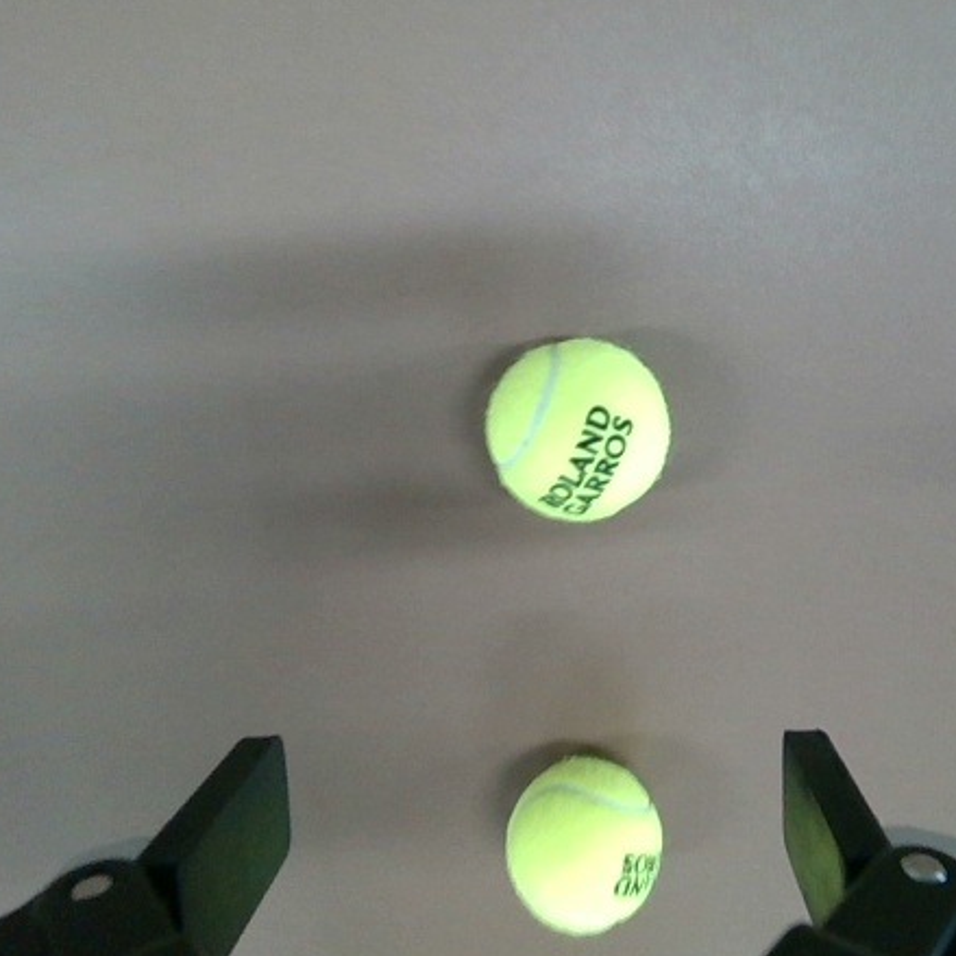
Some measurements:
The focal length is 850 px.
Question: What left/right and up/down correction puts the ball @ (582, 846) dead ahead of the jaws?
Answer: 0.9 cm to the right, 12.6 cm down.

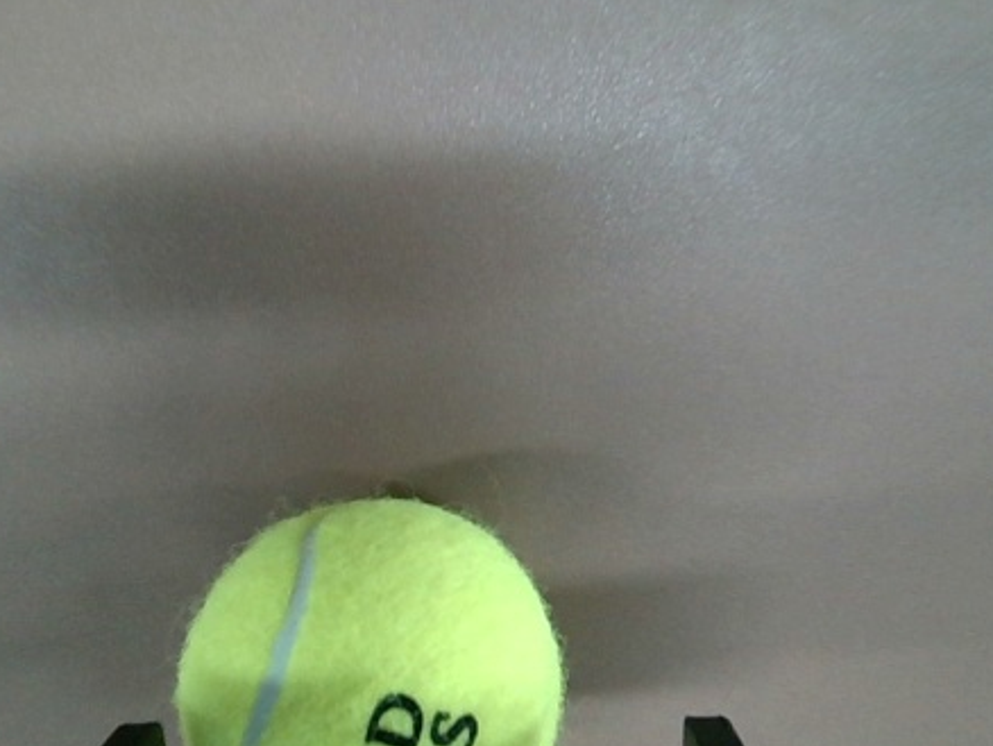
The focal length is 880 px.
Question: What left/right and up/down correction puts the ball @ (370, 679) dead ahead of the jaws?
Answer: 0.7 cm to the left, 2.3 cm up.

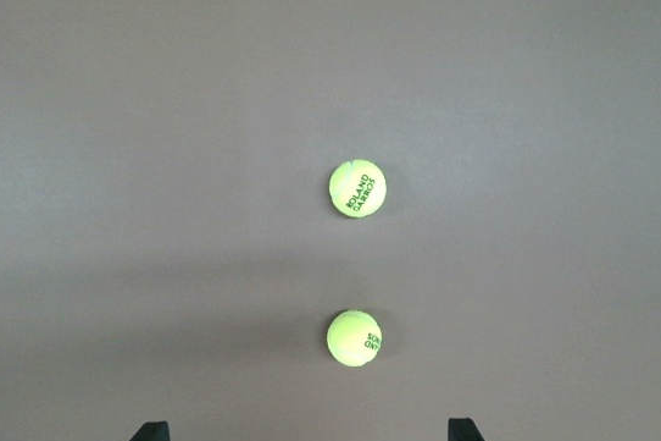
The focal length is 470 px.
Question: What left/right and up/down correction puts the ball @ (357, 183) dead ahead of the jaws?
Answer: 3.4 cm to the right, 9.8 cm up.

